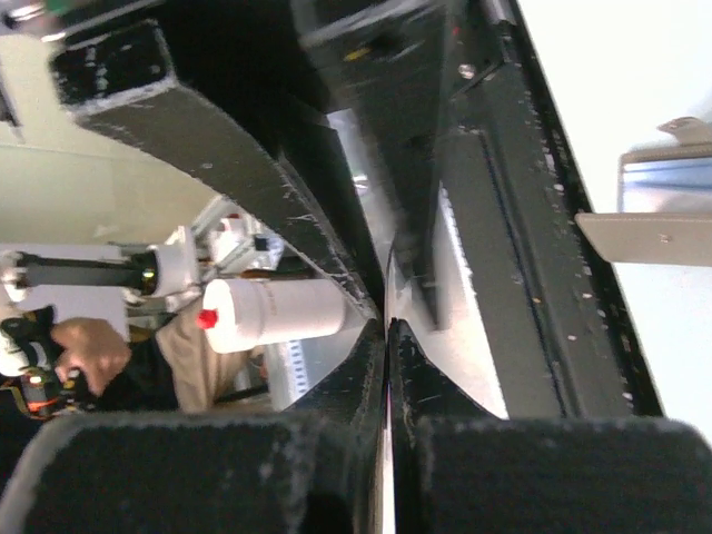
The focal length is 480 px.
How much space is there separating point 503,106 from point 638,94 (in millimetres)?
123

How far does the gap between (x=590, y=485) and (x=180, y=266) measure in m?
1.010

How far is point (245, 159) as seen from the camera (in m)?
0.096

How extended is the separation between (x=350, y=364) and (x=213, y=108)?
56 mm

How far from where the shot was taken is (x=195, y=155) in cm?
9.1

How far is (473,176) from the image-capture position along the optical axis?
1.551ft

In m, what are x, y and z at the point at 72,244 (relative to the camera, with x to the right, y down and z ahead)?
(-1.097, -0.089, 1.931)

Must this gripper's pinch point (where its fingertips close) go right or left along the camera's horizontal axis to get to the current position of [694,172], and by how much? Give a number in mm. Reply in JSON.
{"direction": "right", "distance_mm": 224}

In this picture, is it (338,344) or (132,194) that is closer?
(338,344)

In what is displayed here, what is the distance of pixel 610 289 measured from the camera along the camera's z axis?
1.225 feet

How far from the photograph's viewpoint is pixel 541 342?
1.373ft

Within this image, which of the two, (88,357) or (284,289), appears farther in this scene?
(88,357)

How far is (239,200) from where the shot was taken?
0.362 feet

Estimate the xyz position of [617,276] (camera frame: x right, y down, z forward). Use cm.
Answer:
(20.9, 0.7, 36.7)

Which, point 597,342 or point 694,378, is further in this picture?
point 597,342

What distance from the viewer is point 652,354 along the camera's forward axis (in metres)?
0.345

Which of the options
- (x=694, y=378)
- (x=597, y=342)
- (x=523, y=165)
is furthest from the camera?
(x=523, y=165)

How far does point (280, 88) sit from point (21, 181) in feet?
5.855

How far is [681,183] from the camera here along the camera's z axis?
12.53 inches

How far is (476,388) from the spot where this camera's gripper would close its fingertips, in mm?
362

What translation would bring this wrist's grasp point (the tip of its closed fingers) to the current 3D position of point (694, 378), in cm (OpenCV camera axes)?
(23.3, 6.2, 17.5)

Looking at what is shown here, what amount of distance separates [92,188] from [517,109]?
1.654 m

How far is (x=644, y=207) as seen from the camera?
0.338 m

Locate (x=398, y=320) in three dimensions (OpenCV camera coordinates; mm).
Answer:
(12, 15, 135)

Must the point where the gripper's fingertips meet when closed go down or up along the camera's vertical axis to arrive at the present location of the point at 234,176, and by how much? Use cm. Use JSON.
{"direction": "up", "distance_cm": 3.6}

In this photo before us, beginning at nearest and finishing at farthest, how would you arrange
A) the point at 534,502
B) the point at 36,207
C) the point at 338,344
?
the point at 534,502, the point at 338,344, the point at 36,207

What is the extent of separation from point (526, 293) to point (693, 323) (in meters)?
0.135
